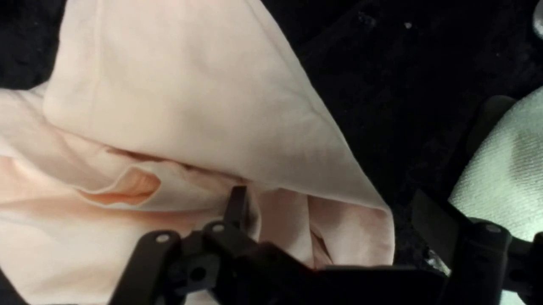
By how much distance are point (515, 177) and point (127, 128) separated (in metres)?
0.233

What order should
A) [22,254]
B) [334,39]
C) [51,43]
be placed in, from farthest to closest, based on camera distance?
[334,39]
[51,43]
[22,254]

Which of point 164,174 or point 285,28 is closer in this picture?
point 164,174

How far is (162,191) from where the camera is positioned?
143mm

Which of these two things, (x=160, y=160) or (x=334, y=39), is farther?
(x=334, y=39)

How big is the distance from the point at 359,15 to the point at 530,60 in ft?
0.442

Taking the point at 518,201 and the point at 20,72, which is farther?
the point at 518,201

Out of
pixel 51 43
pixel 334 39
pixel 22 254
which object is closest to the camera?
pixel 22 254

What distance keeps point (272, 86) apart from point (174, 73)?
0.048 metres

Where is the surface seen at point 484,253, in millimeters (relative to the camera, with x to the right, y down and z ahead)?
(64, 30, 94)

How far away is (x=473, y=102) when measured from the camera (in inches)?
8.80

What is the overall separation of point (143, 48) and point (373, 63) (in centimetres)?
13.9

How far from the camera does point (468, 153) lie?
23.1cm

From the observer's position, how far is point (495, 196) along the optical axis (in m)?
0.209

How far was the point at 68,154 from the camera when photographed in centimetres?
14.6

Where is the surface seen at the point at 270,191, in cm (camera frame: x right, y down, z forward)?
(-0.1, 2.0, 16.3)

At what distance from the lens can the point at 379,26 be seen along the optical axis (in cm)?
19.9

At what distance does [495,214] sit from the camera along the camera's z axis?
0.209 metres

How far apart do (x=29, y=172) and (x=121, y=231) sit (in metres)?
0.047

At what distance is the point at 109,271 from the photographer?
14.5 centimetres

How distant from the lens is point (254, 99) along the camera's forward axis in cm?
15.5

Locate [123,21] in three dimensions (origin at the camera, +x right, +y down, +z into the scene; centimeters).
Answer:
(-7.0, -6.2, 14.6)

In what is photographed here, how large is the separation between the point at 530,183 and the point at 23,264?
0.282 meters
